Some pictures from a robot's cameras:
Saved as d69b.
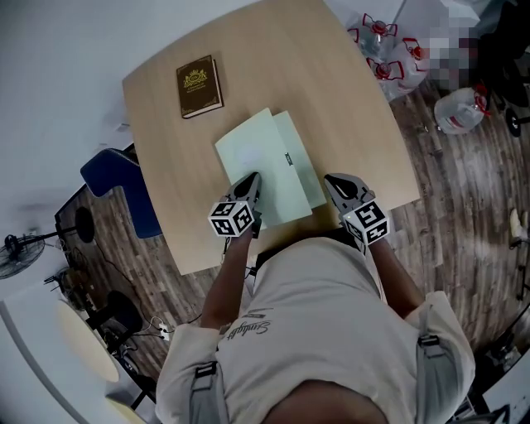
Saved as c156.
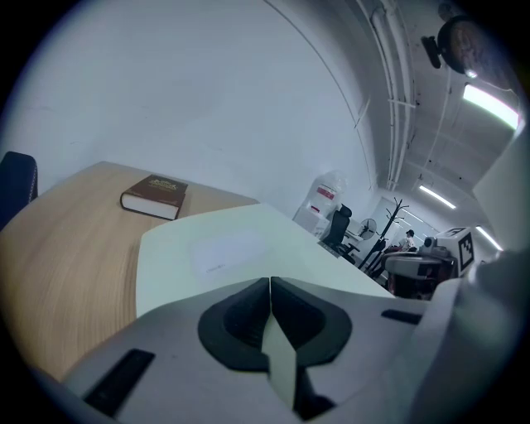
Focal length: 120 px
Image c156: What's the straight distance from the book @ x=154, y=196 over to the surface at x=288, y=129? 93.0 cm.
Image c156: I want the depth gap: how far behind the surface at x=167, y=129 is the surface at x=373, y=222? 287.0 cm.
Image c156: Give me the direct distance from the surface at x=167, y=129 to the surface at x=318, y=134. 115.5 cm.
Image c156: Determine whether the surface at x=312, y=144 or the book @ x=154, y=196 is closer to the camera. The book @ x=154, y=196.
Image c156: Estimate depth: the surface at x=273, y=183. 100.4 cm.
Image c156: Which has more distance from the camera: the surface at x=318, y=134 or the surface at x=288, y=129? The surface at x=318, y=134.
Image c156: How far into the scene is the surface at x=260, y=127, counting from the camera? 71.3 cm.
